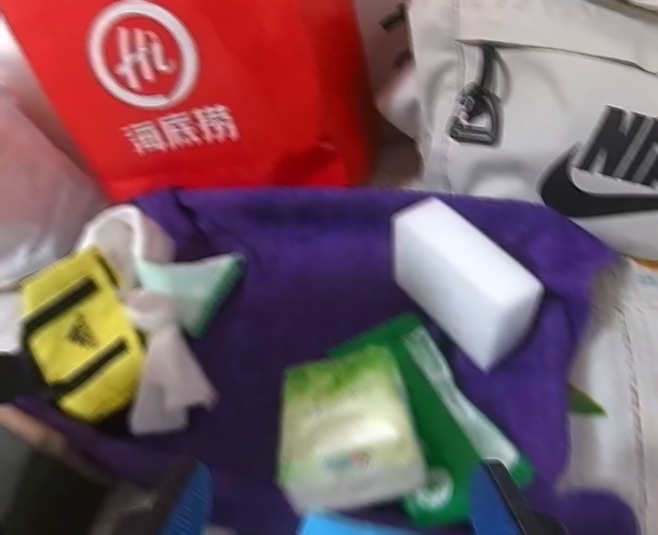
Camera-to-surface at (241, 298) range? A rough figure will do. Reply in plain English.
Around 12 inches.
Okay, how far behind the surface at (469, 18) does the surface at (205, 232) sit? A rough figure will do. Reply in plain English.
The gap is 4 inches.
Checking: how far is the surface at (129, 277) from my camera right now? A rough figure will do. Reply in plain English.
It's about 12 inches away.
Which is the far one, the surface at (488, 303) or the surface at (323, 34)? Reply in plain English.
The surface at (323, 34) is the farther one.
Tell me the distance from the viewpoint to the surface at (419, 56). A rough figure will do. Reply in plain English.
The depth is 12 inches.
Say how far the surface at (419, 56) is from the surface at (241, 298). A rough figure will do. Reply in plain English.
8 inches or so.
